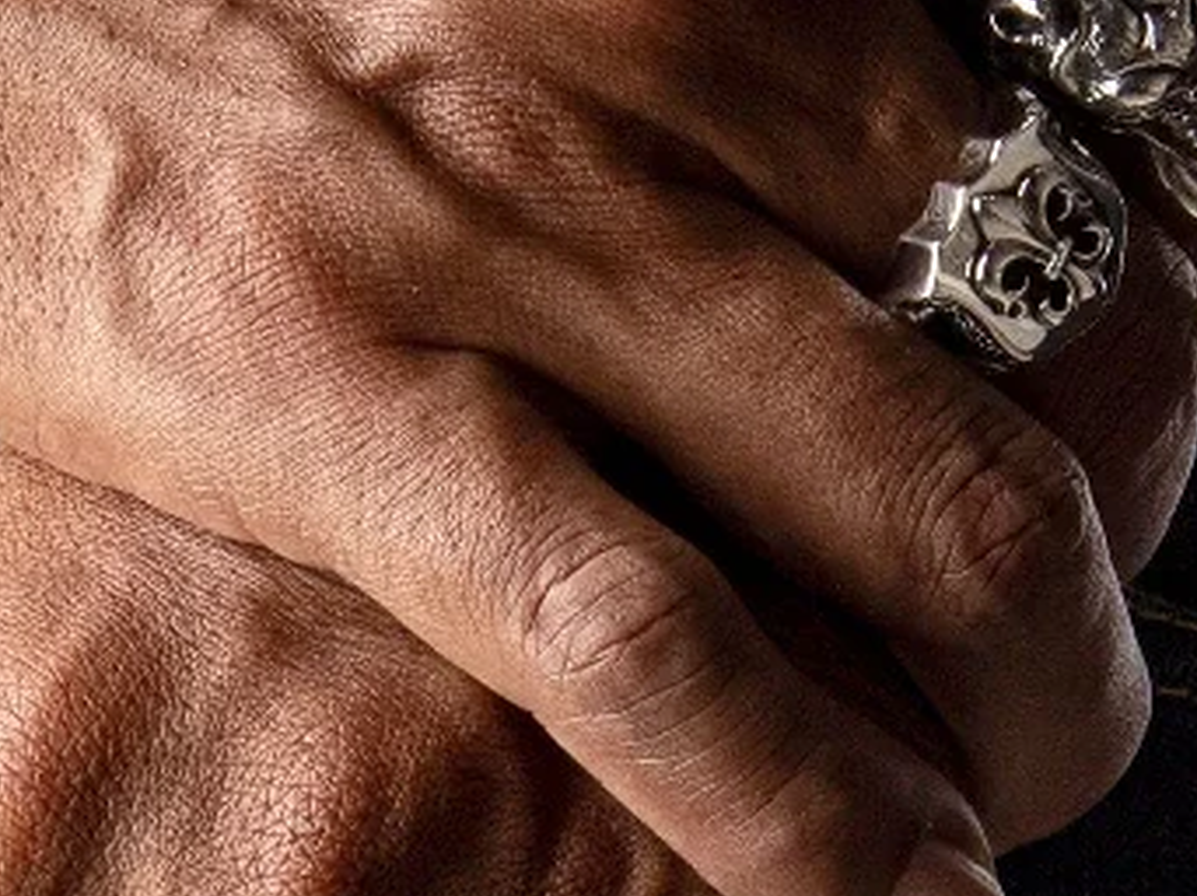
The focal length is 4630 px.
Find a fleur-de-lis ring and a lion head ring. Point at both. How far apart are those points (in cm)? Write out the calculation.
Fleur-de-lis ring: at (1013, 239), depth ≈ 36.5 cm
Lion head ring: at (1156, 36), depth ≈ 36.6 cm
Offset in the image plane ≈ 2.0 cm
Depth offset = 36.6 - 36.5 = 0.1 cm
Distance = √(offset in the image plane² + depth offset²) = √(2.0² + 0.1²) = 2.0 cm
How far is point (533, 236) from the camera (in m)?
0.36
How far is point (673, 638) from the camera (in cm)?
35.2
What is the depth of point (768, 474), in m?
0.36
